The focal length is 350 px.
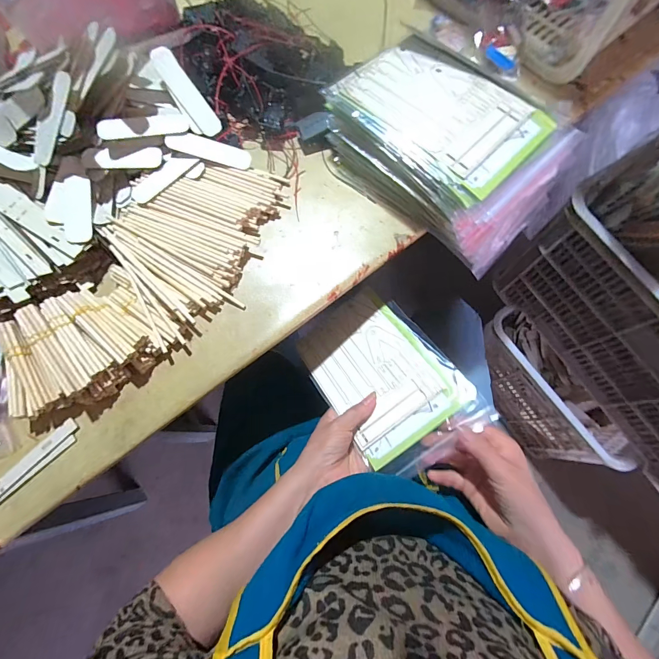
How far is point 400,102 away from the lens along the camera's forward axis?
1.299 ft

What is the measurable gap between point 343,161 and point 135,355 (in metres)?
0.348

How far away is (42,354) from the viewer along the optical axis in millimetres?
360

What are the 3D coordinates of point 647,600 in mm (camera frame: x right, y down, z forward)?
(838, 715, 922)

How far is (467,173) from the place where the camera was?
36.3 cm

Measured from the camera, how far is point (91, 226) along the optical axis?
41.8 cm

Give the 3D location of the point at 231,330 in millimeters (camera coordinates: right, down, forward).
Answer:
(-116, 1, 412)

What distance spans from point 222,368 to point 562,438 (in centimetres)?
85.7

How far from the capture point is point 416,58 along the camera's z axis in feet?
1.366

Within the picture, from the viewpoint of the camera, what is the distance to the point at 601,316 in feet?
2.021

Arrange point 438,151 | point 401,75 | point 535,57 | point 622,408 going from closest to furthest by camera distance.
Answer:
point 438,151 < point 401,75 < point 535,57 < point 622,408

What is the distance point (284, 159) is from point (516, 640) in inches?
20.63

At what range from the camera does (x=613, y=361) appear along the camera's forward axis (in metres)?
0.645

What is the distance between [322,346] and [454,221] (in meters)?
0.234

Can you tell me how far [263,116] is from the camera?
1.554ft

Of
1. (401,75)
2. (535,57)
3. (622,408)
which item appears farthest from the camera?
(622,408)

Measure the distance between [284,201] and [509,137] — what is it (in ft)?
0.880

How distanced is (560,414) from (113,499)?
3.823ft

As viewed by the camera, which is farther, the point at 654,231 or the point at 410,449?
the point at 654,231

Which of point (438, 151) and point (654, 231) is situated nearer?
point (438, 151)

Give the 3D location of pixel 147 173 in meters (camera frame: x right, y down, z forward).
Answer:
(-0.231, -0.198, 0.443)

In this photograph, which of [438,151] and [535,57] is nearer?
[438,151]

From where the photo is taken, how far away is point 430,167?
14.69 inches
